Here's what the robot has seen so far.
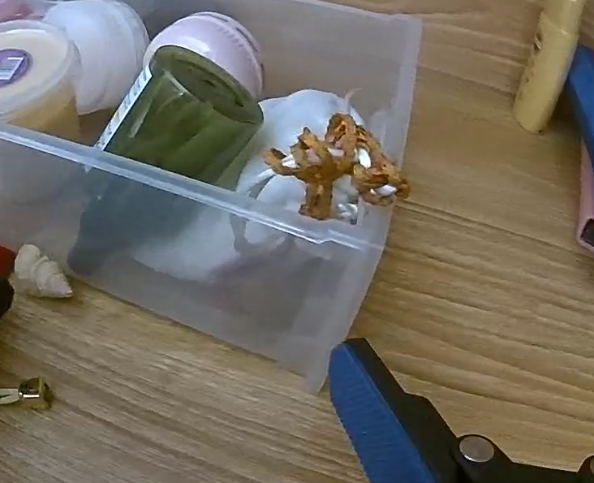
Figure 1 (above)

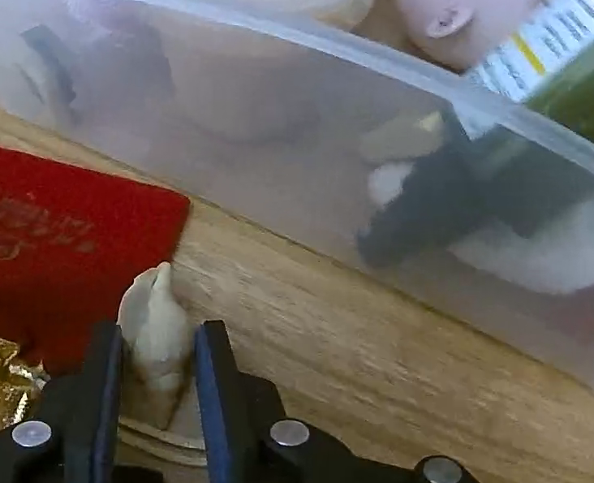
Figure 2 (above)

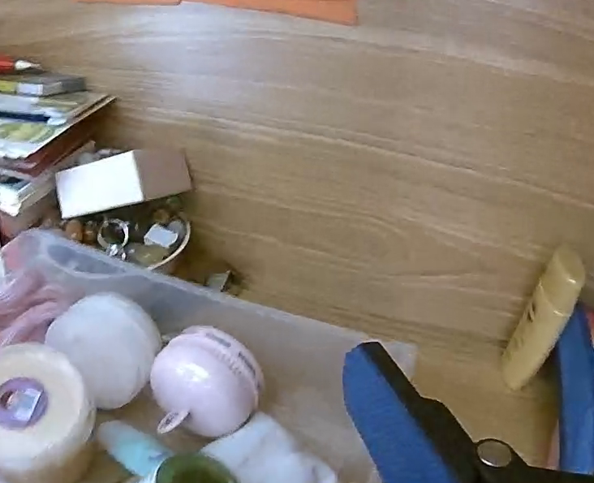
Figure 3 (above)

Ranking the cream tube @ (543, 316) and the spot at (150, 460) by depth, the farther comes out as the cream tube @ (543, 316).
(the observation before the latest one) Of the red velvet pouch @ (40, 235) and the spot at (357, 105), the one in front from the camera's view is the spot at (357, 105).
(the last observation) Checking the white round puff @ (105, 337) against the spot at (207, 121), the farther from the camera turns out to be the spot at (207, 121).
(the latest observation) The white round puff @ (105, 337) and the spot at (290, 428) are twelve centimetres apart.
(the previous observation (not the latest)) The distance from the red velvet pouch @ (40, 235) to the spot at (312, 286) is eight centimetres.
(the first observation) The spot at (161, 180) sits thirteen centimetres from the camera.
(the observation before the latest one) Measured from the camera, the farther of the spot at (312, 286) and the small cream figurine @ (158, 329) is the spot at (312, 286).
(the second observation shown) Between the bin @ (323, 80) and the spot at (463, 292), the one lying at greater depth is the spot at (463, 292).
